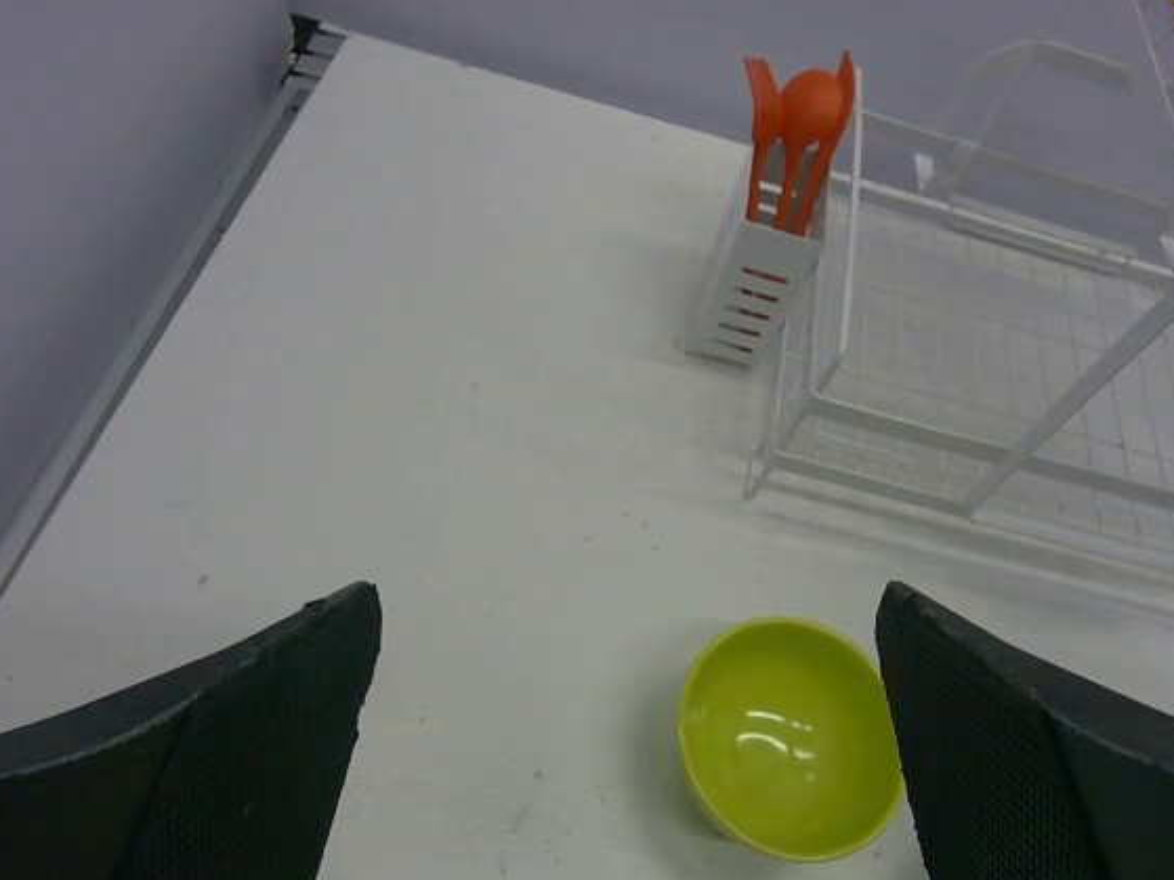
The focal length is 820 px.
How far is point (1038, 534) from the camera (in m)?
0.529
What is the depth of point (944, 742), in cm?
11.2
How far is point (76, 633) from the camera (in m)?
0.381
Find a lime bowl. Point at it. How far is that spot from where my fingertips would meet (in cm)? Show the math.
Where the fingertips would meet: pixel (619, 642), depth ≈ 14.8 cm
Lime bowl: pixel (792, 736), depth ≈ 40.9 cm
Forward = object depth - fingertip depth = 40.9 - 14.8 = 26.1 cm
Right of the fingertips ≈ 7.2 cm
Down from the fingertips ≈ 9.0 cm
Straight-line distance = √(forward² + right² + down²) = √(26.1² + 7.2² + 9.0²) = 28.5 cm
